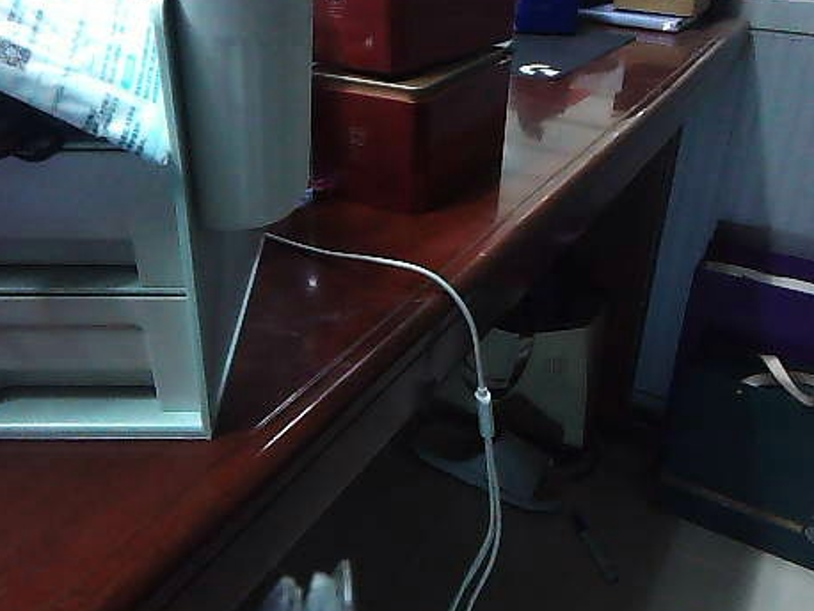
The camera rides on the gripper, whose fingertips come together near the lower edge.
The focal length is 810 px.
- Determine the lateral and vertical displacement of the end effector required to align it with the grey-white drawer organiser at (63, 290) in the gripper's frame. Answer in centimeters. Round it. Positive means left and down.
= [12, 9]
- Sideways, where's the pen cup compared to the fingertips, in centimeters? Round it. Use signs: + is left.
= 4
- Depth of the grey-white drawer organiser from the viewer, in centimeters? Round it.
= 33
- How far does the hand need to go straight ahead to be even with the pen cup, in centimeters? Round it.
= 22
